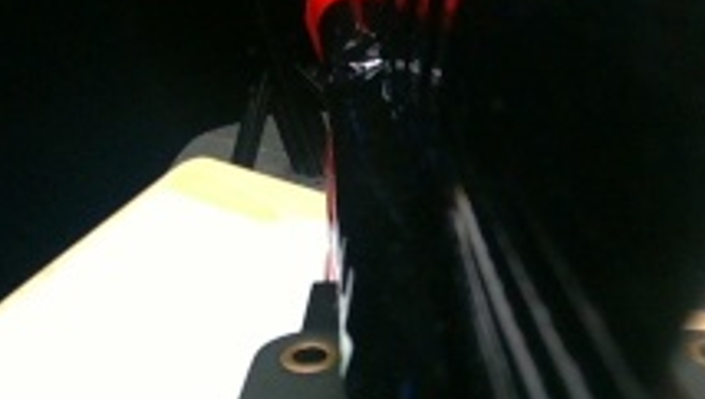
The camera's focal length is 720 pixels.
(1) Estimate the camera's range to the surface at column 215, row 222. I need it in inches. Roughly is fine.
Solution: Approx. 22 inches.
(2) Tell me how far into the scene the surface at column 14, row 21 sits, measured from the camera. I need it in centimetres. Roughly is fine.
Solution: Approx. 103 centimetres.
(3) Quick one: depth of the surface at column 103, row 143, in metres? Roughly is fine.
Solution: Approx. 1.18 metres.
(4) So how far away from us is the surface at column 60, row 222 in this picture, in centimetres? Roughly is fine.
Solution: Approx. 113 centimetres.
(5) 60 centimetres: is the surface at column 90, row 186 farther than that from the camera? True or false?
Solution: True.
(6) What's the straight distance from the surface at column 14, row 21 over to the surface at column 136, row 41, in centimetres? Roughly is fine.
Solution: Approx. 22 centimetres.
